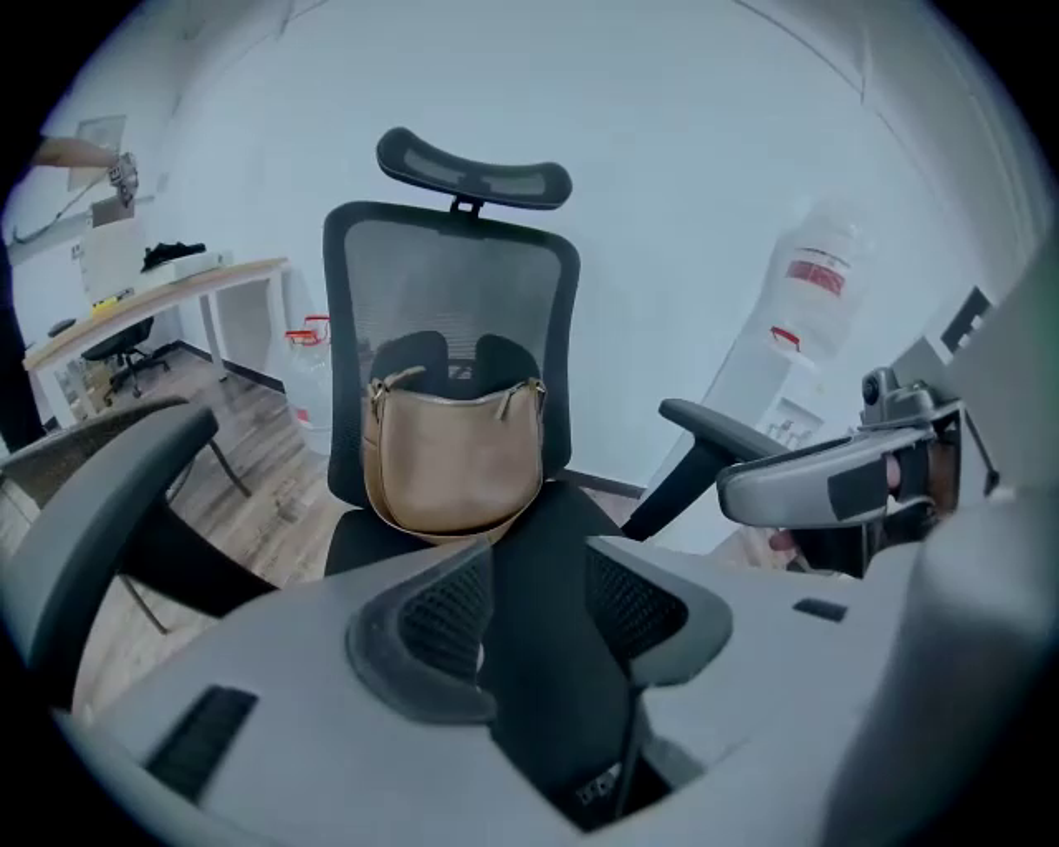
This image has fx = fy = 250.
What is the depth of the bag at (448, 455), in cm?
39.4
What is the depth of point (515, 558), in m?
0.366
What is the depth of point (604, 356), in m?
0.777
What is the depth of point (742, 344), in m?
0.653
